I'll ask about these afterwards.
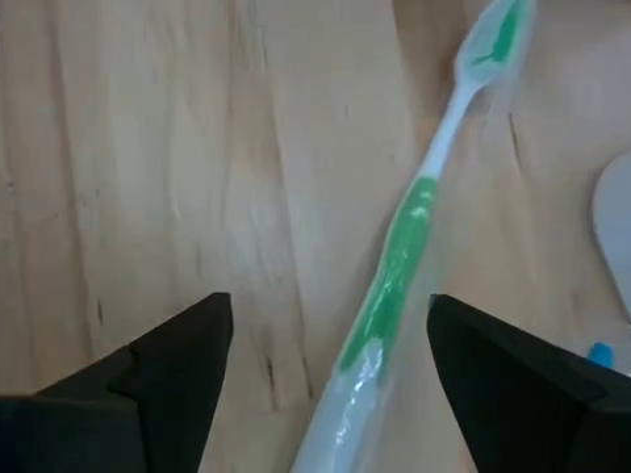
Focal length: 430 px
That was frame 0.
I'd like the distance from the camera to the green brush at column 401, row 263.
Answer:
123 mm
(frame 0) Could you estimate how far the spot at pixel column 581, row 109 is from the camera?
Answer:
157 mm
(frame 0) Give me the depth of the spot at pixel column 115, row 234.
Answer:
102 mm
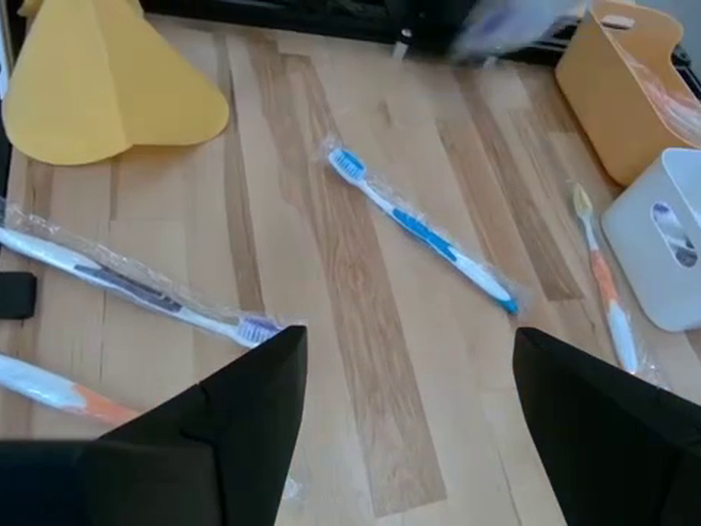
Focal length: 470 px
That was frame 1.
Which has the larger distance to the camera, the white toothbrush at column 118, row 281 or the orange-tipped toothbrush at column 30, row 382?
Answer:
The white toothbrush
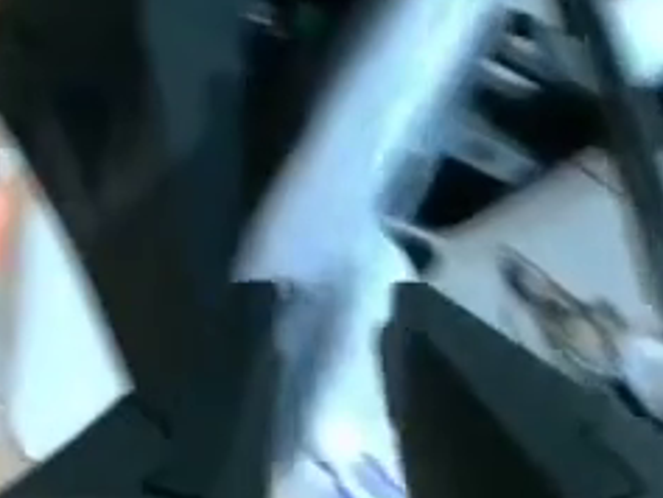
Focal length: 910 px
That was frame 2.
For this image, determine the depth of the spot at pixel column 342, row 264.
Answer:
113 mm
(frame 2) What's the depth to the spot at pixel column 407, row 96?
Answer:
113 mm
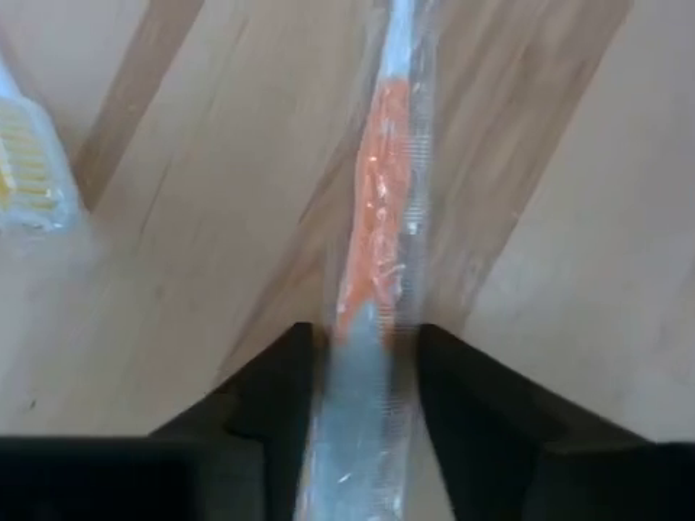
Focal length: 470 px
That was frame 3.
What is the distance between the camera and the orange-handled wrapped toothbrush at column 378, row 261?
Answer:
90 mm
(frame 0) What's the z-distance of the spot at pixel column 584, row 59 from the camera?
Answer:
160 mm
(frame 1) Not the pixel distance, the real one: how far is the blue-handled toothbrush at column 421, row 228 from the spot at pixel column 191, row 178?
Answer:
168 mm
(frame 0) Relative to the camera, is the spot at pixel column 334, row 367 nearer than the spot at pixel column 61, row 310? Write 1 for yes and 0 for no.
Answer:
0
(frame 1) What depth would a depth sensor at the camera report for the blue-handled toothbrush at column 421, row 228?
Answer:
358 mm
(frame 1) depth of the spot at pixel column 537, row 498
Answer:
289 mm
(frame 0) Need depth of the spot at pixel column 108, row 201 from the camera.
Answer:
102 mm
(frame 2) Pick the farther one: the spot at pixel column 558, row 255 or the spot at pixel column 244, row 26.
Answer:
The spot at pixel column 558, row 255
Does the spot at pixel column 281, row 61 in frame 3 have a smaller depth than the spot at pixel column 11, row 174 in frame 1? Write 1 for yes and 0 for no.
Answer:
1
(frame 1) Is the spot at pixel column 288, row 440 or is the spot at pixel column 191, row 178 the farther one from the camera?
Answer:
The spot at pixel column 191, row 178
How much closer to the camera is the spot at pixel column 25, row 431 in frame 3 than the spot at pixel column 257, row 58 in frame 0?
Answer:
30 mm
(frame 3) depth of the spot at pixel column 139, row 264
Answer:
90 mm
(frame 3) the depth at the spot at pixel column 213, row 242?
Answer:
92 mm
